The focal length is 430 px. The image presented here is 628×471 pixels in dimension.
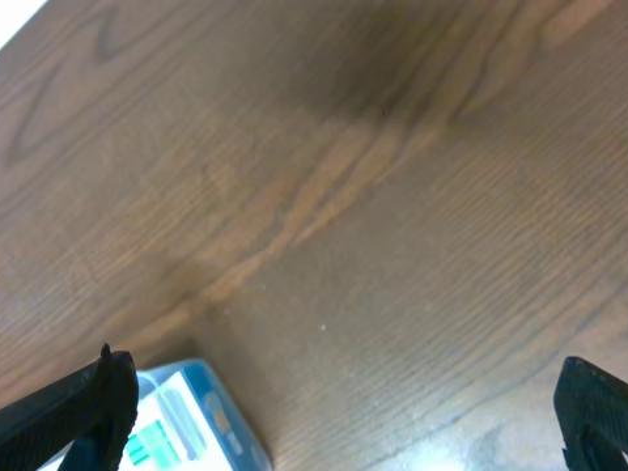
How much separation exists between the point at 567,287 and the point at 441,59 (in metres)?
0.18

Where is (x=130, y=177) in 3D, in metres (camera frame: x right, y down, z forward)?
(-0.158, -0.050, 0.378)

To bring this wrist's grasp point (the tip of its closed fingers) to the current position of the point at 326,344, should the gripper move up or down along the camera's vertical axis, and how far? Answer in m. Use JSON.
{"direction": "down", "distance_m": 0.045}

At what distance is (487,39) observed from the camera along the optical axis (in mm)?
283

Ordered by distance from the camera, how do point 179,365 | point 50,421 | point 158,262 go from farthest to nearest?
point 158,262, point 179,365, point 50,421

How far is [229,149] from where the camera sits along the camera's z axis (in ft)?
1.14

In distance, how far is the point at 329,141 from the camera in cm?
31.8

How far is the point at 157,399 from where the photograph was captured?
290mm

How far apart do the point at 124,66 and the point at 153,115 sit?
5.8 cm

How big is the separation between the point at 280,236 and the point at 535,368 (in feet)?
0.65

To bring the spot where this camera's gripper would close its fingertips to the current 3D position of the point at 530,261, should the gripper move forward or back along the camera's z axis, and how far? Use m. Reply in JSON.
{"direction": "forward", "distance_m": 0.172}

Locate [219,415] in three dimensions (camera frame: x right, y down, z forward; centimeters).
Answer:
(-6.7, 12.8, 30.7)

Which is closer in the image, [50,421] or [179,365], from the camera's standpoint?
[50,421]

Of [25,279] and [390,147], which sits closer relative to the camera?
[390,147]

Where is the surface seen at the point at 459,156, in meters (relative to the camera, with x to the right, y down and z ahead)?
(0.101, -0.054, 0.285)

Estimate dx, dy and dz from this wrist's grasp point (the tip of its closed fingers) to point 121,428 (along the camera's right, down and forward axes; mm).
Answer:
(-48, 6, -2)

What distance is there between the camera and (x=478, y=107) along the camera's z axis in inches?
11.13

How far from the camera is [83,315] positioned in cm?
38.7

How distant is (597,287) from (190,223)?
299 mm

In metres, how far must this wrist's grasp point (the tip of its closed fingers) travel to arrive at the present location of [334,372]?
0.22

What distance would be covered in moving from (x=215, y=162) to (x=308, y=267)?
0.382 feet

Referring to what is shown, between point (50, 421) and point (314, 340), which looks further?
point (314, 340)

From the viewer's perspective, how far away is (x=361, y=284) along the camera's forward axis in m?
0.30

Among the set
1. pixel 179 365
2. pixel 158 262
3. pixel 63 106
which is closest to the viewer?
pixel 179 365

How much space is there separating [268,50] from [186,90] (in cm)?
7.9

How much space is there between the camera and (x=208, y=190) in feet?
1.15

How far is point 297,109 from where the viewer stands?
0.33m
